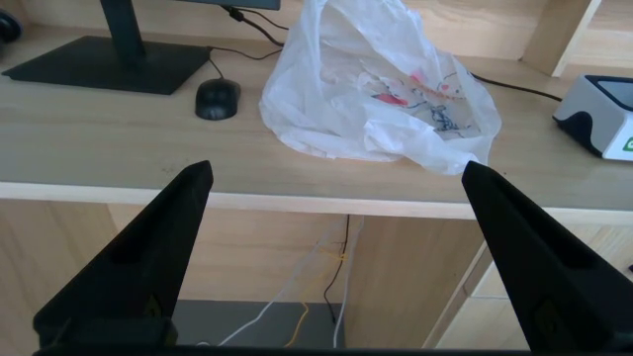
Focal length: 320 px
sensor-to-scanner @ (598, 113) distance = 390mm.
the bag @ (380, 84) camera depth = 504mm.
farther from lens, the spot at pixel (257, 99) or the spot at pixel (347, 91) = The spot at pixel (257, 99).
distance from camera to the mouse @ (218, 96) = 391mm.
more remote of the spot at pixel (267, 61) and the spot at pixel (162, 307) = The spot at pixel (267, 61).
extra camera distance the spot at pixel (240, 260) compared to the spot at pixel (180, 92) = 614mm.
lens-to-spot at pixel (97, 320) distance = 62mm.
straight-line distance the scanner @ (598, 113) to the bag @ (380, 84) = 277mm.
